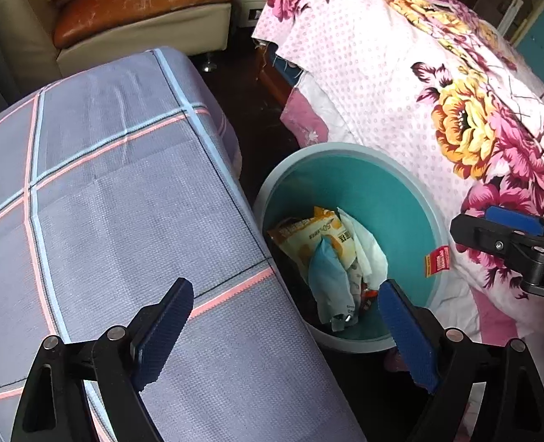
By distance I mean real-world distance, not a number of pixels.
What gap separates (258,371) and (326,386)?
46 mm

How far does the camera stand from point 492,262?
0.739ft

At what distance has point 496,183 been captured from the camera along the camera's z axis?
0.672 feet

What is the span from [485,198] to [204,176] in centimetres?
29.7

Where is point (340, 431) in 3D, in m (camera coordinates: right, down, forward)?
(0.044, 0.142, 0.124)

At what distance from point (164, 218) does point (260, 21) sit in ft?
1.72

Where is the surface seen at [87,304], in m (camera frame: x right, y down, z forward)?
(-0.123, 0.056, 0.131)

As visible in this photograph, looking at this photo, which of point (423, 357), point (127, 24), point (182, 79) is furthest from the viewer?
point (127, 24)

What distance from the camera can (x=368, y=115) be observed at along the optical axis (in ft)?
1.08

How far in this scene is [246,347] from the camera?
0.14 meters

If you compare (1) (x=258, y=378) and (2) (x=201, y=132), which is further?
(2) (x=201, y=132)

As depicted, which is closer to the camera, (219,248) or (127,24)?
(219,248)

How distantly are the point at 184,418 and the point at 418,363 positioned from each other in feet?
0.44

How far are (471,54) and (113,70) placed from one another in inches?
20.47

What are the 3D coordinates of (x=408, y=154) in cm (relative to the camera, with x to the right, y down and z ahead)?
(19.2, -9.4, 31.6)

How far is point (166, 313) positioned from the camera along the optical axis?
86mm

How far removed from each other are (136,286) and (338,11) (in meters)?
0.45

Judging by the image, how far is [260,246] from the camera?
16.9cm

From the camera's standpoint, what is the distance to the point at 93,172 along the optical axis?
0.17 meters

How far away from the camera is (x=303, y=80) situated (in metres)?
0.45

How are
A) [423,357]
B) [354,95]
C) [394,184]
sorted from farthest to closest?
[354,95], [394,184], [423,357]

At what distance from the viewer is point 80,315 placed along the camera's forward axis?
5.01 inches

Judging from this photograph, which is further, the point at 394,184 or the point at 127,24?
the point at 127,24
